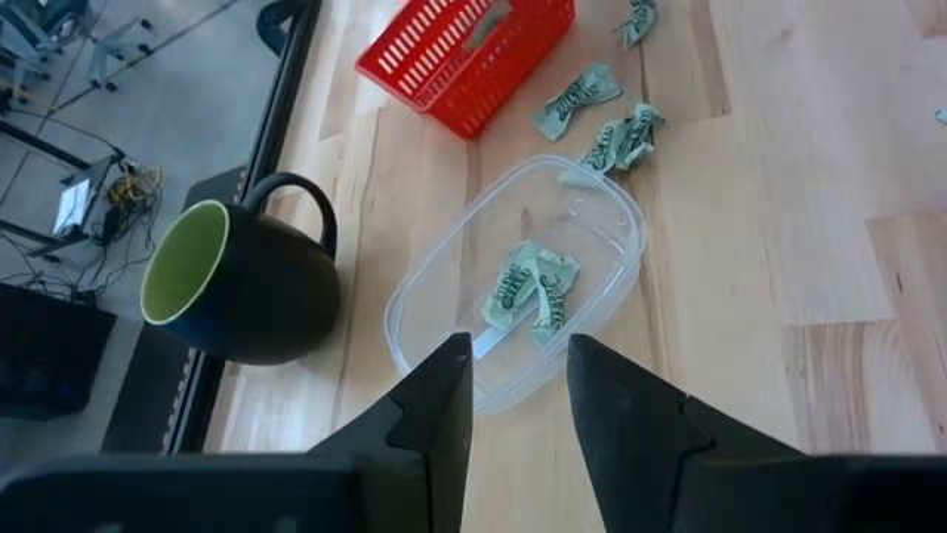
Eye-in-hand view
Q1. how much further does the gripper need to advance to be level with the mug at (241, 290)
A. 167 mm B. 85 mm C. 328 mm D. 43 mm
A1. A. 167 mm

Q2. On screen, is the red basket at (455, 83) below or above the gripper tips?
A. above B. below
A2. A. above

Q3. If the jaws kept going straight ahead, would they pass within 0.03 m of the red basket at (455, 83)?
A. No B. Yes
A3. A. No

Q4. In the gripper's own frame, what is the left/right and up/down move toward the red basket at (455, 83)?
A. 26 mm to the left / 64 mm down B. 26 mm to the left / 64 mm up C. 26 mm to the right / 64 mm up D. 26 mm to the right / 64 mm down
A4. B. 26 mm to the left / 64 mm up

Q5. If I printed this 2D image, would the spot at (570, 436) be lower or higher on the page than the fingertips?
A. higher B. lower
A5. B. lower

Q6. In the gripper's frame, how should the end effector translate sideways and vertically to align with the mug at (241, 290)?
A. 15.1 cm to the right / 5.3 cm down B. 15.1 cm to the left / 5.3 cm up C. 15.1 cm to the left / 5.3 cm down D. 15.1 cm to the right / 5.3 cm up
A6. C. 15.1 cm to the left / 5.3 cm down

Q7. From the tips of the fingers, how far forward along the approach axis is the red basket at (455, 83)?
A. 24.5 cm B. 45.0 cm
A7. A. 24.5 cm

